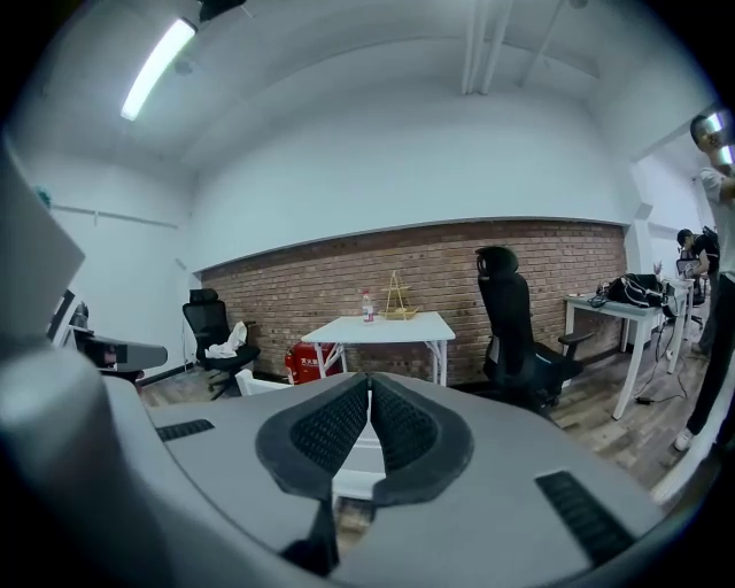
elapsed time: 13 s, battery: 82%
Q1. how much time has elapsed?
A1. 13 seconds have elapsed.

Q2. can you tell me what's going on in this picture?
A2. a gripper is pointing into a room with a brick-patterned lower wall, white tables, black office chairs and a couple of people off to the right.

Q3. Is the spot at x=317, y=306 farther from the camera than the spot at x=355, y=178, or is it the other way around?
A3. spot at x=317, y=306

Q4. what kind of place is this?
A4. an office-like room

Q5. How much distance lies between the desk at x=389, y=330 and the spot at x=523, y=271, point to point, in m? Just the number.
A5. 1.19

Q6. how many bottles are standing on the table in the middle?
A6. there's one bottle on it.

Q7. The desk at x=389, y=330 is how far from the camera, in m? Just the number.
A7. 0.93

Q8. Please verify whether the lens is less than 2 m from the spot at x=523, y=271.
A8. yes

